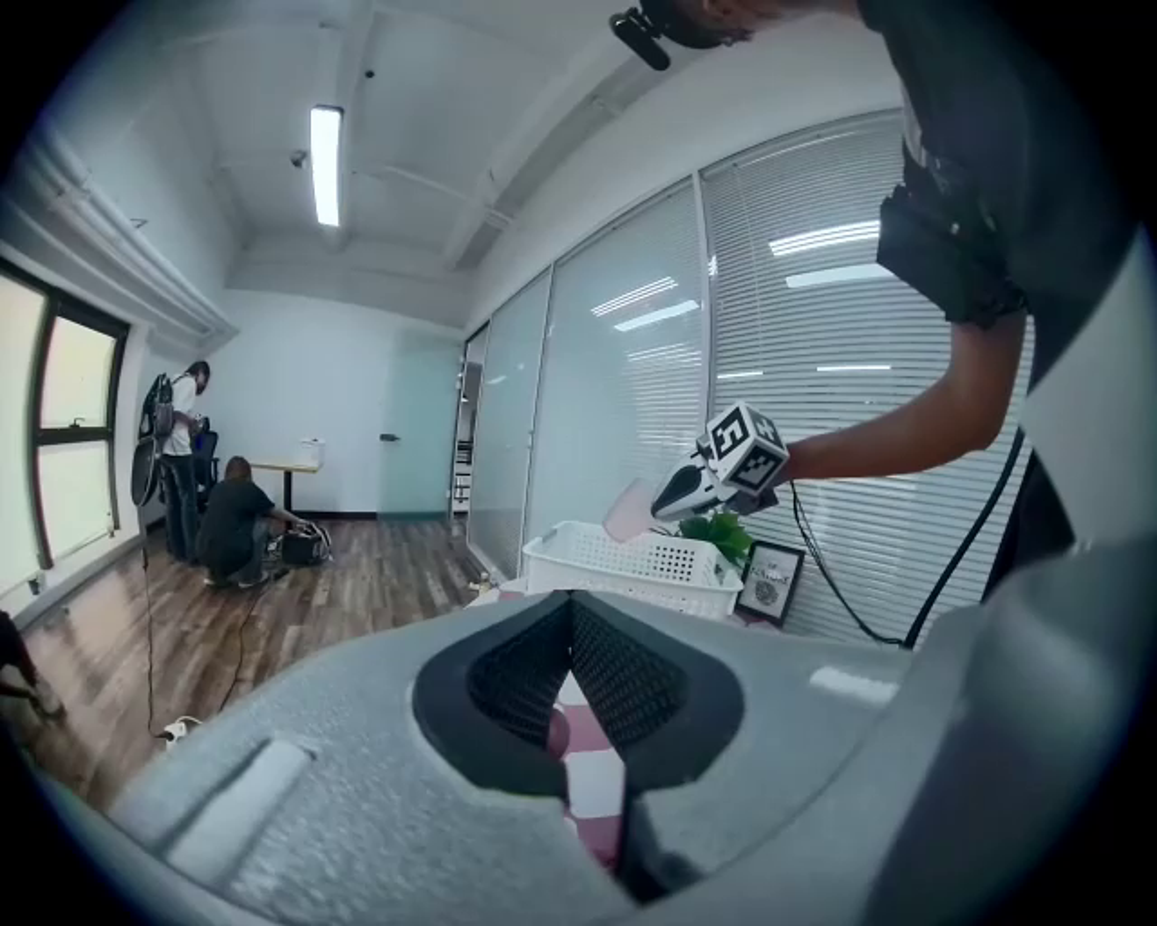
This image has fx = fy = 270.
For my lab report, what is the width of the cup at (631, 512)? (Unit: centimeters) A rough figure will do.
7 cm or so.

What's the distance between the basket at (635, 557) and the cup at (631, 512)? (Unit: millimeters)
That's roughly 247 mm.

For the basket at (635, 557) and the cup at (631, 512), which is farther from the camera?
The basket lies farther out.

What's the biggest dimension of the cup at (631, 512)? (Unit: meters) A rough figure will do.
Probably 0.11 m.

